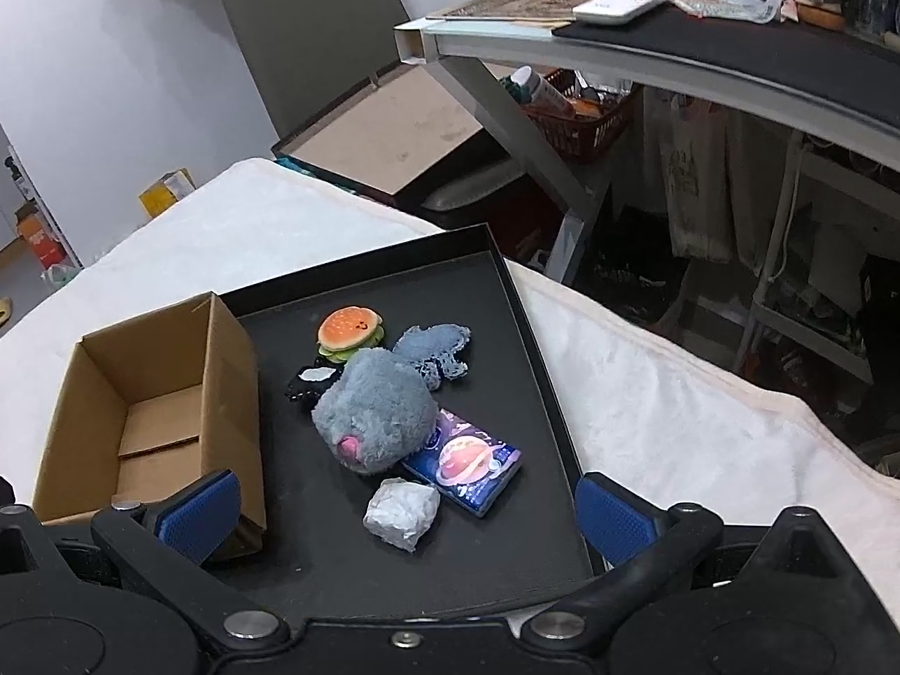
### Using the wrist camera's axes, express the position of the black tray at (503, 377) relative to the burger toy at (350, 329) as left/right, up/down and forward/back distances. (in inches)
4.9in right, 1.5in down and 1.1in back

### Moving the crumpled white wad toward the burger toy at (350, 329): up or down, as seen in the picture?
up

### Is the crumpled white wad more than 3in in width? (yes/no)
no

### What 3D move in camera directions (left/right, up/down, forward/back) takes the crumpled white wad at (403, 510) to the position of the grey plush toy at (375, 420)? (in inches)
0.7in left, 2.3in up and 0.1in forward

